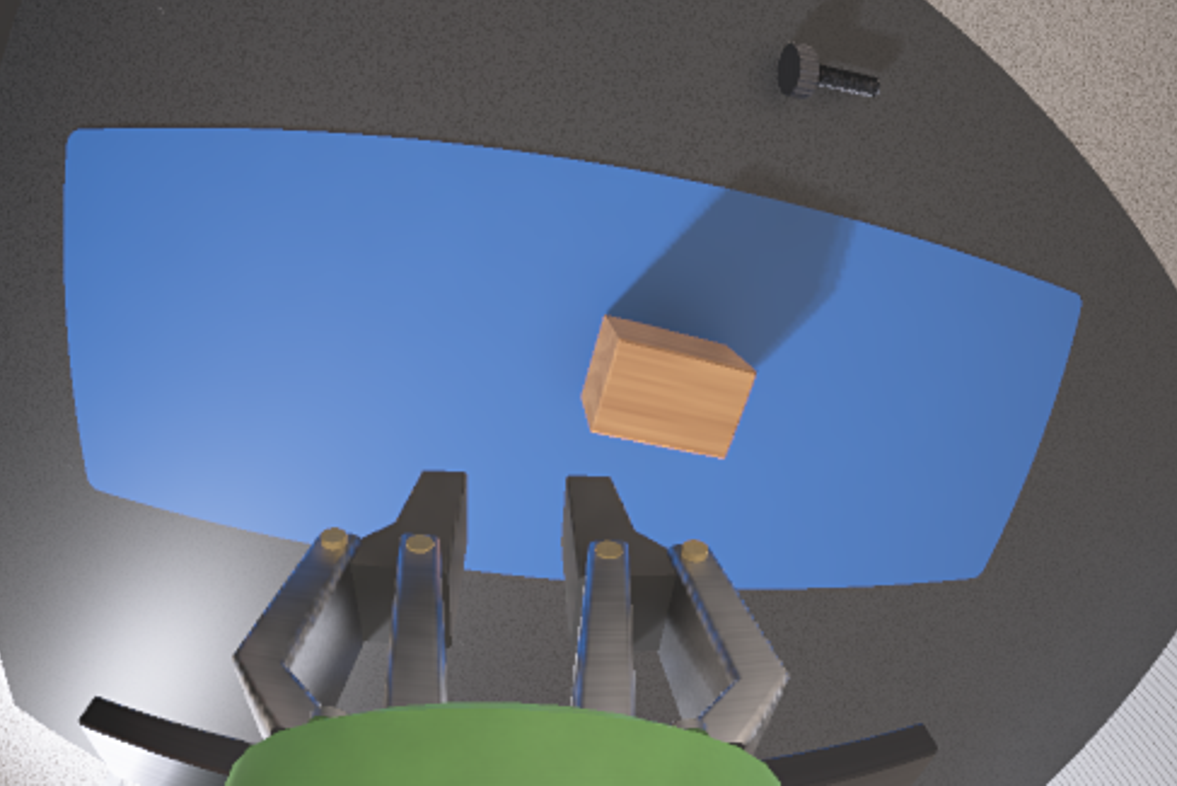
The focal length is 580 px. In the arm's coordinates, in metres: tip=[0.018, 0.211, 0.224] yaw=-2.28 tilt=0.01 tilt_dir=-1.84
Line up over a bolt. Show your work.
Bolt: at (808, 73)
Going straight down, the gripper lands at: (518, 344)
Gap right in the image ≈ 0.113 m
Gap up in the image ≈ 0.125 m
Image right, in the arm's axes = (cos(yaw), sin(yaw)) = (cos(-2.28), sin(-2.28)) = (-0.651, -0.759)
Image up, in the arm's axes = (-sin(yaw), cos(yaw)) = (0.759, -0.651)
Move = gap right × image right + gap up × image up = 0.113 × (-0.651, -0.759) + 0.125 × (0.759, -0.651) = (0.021, -0.167) m
New position = tip + move = (0.018, 0.211) + (0.021, -0.167) = (0.039, 0.044) m
Length of the move = √(0.021² + (-0.167)²) = 0.168 m
Lined up to begin with (within 0.02 m)? 0.168 ≥ 0.02, so no
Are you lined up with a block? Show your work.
Block: at (665, 388)
Going straight down, the gripper lands at: (518, 344)
Gap right in the image ≈ 0.056 m
Gap up in the image ≈ -0.004 m
Image right, in the arm's axes = (cos(yaw), sin(yaw)) = (cos(-2.28), sin(-2.28)) = (-0.651, -0.759)
Image up, in the arm's axes = (-sin(yaw), cos(yaw)) = (0.759, -0.651)
Move = gap right × image right + gap up × image up = 0.056 × (-0.651, -0.759) + (-0.004) × (0.759, -0.651) = (-0.039, -0.040) m
New position = tip + move = (0.018, 0.211) + (-0.039, -0.040) = (-0.021, 0.171) m
Length of the move = √((-0.039)² + (-0.040)²) = 0.056 m
Lined up (within 0.02 m)? 0.056 ≥ 0.02, so no
